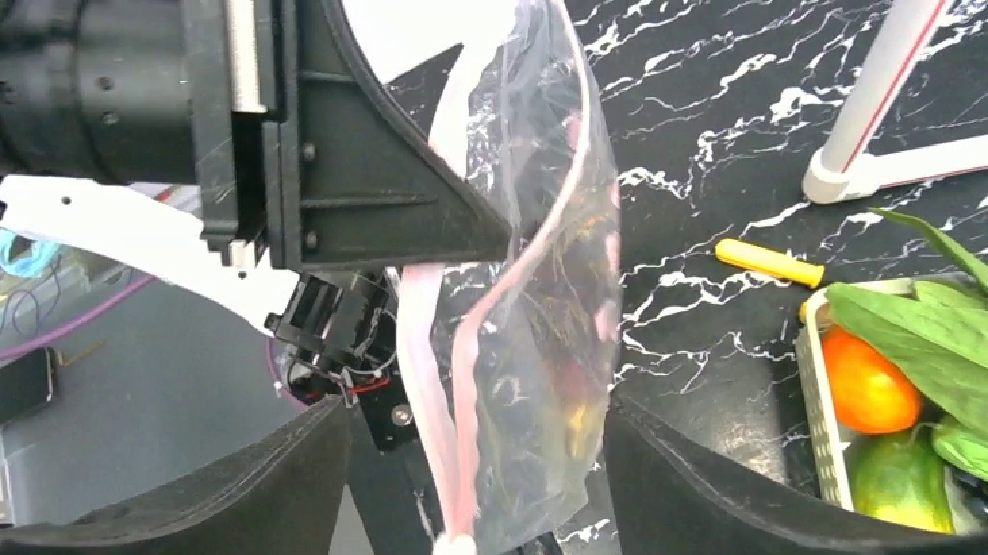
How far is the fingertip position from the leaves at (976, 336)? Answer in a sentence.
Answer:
Distance is 0.319 m.
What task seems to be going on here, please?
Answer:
Handling a clear plastic bag
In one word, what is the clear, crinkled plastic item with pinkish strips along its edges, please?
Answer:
Bag
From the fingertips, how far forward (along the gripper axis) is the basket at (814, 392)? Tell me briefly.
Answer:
Estimated 0.138 m.
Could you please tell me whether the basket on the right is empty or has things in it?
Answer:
The basket has things in it.
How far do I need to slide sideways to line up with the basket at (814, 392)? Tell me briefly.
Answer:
From here, 0.230 m to the right.
